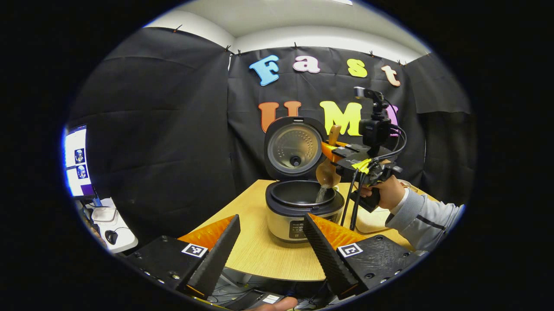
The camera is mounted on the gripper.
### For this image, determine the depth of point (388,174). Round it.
17 centimetres

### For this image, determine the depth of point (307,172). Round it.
48 centimetres

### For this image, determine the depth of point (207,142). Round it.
87 centimetres

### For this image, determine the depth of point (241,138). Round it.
103 centimetres

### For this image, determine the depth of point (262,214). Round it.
52 centimetres

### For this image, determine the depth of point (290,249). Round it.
31 centimetres

